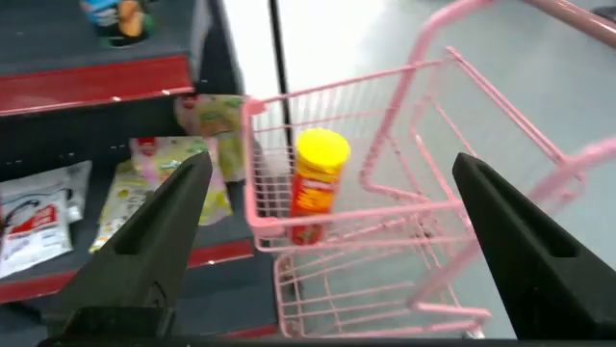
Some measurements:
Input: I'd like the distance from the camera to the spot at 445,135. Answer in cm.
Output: 162.7 cm
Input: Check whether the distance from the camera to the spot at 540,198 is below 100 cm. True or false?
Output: True
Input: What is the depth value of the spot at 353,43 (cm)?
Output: 224.1 cm
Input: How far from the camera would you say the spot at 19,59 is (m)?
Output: 0.368 m
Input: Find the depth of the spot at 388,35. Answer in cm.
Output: 231.3 cm
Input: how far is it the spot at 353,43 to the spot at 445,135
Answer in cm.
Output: 101.7 cm
